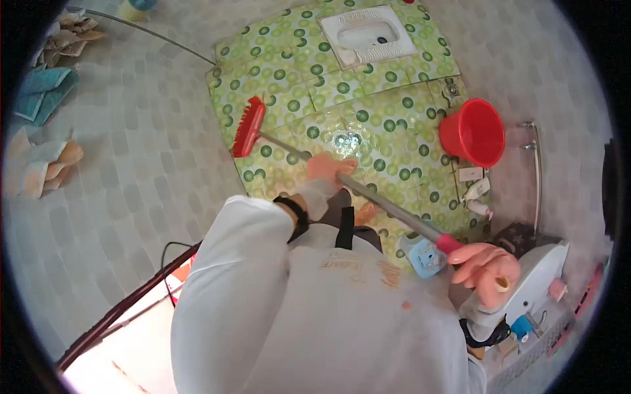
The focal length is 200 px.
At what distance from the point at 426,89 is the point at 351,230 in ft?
3.70

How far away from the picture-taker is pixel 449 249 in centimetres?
22.2

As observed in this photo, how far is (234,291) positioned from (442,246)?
0.27 metres

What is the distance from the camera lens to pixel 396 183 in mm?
1144

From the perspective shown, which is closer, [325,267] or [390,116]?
[325,267]

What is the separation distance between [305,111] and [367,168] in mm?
491

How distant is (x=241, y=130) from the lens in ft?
3.80

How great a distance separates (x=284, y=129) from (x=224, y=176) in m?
0.45

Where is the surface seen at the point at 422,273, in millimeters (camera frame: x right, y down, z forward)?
(683, 504, 1015)

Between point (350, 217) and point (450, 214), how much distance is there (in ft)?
3.46

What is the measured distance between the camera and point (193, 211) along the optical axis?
0.75 meters

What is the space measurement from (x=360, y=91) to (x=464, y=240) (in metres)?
1.27

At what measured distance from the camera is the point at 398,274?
0.687 feet

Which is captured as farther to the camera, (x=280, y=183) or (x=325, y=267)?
(x=280, y=183)

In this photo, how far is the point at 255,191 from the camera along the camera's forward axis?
1.25 metres

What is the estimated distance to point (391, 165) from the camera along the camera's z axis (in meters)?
1.12

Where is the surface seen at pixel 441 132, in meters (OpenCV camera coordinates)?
(0.821, -0.366, 1.029)

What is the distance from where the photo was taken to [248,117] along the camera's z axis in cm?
114.3

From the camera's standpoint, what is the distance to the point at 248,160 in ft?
4.04

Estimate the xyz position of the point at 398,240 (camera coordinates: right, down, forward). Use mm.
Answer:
(567, 319, 1186)
